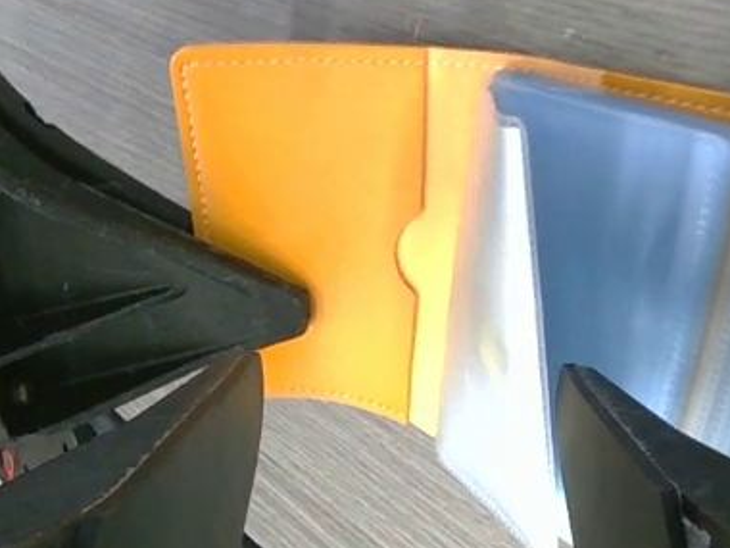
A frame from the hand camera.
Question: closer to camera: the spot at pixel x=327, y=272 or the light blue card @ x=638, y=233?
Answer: light blue card @ x=638, y=233

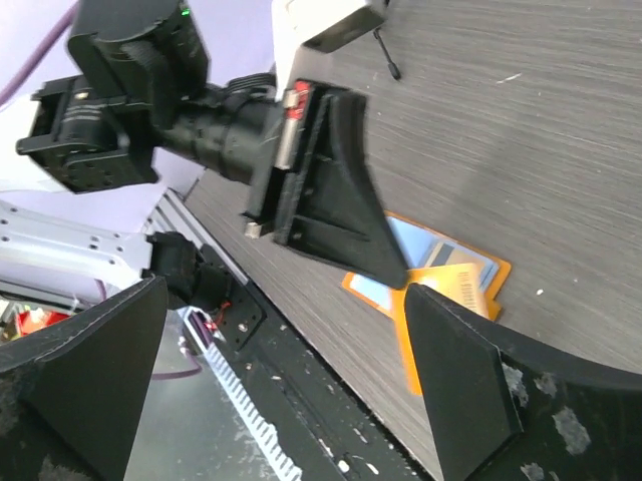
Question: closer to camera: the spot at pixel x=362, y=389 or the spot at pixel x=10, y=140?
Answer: spot at pixel x=10, y=140

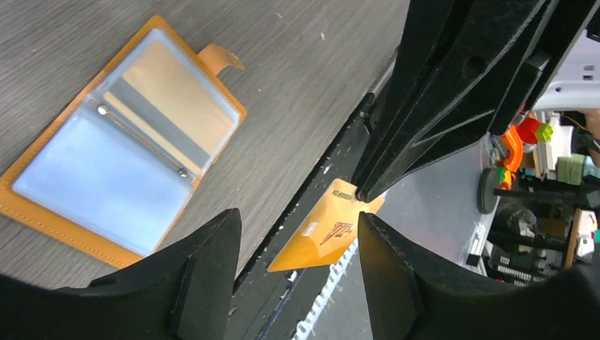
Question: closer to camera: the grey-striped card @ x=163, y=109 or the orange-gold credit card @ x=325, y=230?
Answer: orange-gold credit card

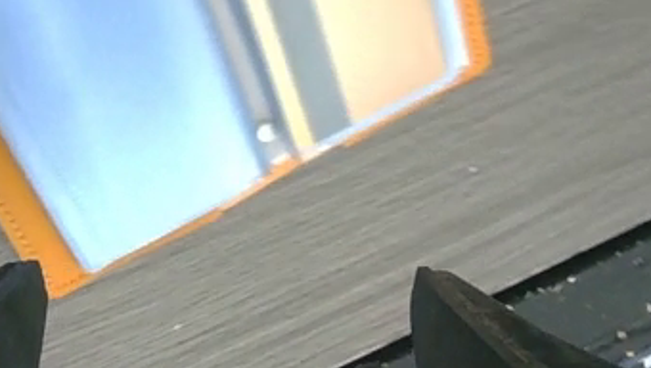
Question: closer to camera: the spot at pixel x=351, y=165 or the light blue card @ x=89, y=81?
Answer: light blue card @ x=89, y=81

